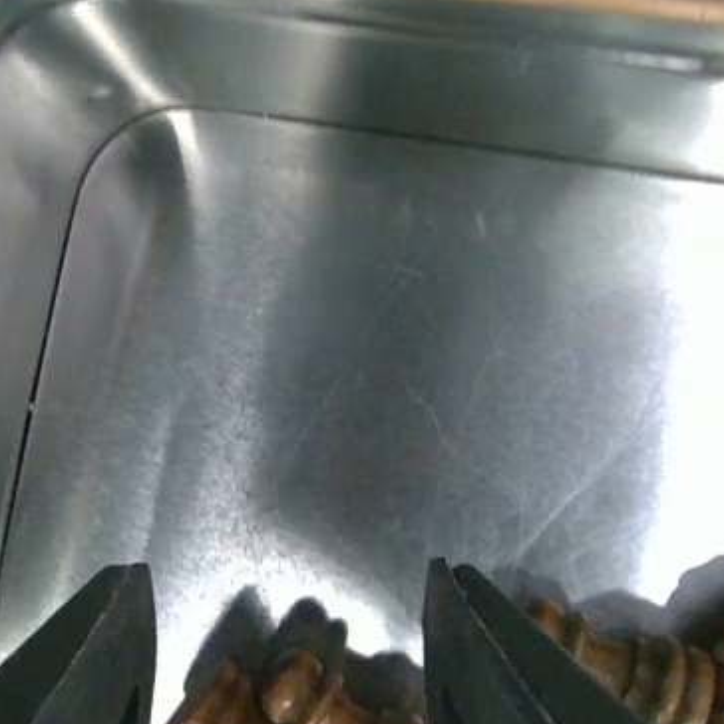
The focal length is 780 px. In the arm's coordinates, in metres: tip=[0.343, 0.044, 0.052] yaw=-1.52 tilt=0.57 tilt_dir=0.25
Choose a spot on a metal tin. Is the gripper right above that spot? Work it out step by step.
Metal tin: at (285, 281)
Where the gripper would land: (314, 561)
Gap right in the picture: about -0.005 m
Gap up in the picture: about 0.048 m
Picture right, in the arm's axes = (cos(yaw), sin(yaw)) = (cos(-1.52), sin(-1.52)) = (0.051, -0.999)
Picture up, in the arm's axes = (-sin(yaw), cos(yaw)) = (0.999, 0.051)
Move = gap right * picture right + gap up * picture up = -0.005 * (0.051, -0.999) + 0.048 * (0.999, 0.051) = (0.048, 0.007) m
Goal = tip + move = (0.343, 0.044) + (0.048, 0.007) = (0.391, 0.051) m
Length of the move = sqrt(0.048^2 + 0.007^2) = 0.049 m
Lined up (within 0.02 m)? 0.049 >= 0.02, so no
